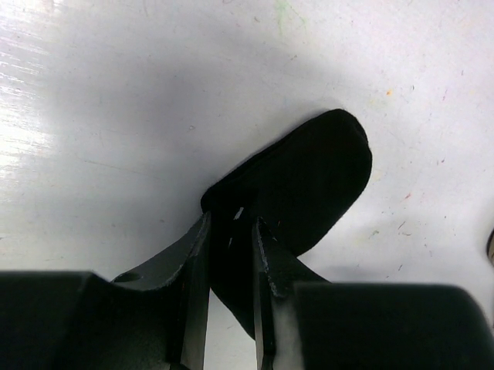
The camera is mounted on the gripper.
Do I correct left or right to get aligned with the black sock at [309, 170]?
The answer is right.
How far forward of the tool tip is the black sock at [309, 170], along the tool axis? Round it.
0.04 meters ahead.
